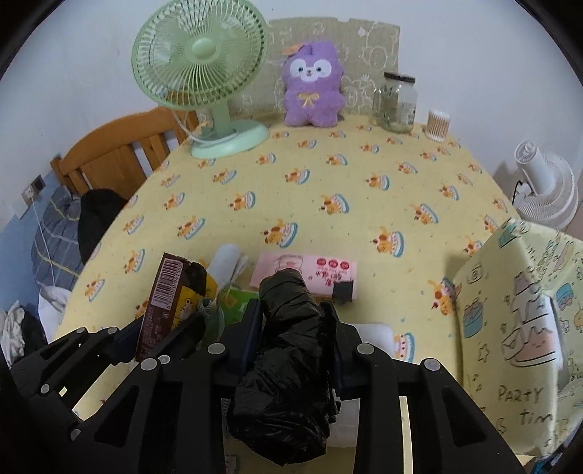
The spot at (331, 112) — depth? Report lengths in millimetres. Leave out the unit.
412
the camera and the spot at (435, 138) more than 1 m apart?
No.
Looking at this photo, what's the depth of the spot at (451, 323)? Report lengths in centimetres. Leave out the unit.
15.5
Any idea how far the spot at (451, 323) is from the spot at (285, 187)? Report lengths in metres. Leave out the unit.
0.254
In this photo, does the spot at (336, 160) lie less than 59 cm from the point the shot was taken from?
Yes.
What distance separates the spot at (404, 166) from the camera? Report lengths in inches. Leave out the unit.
12.4
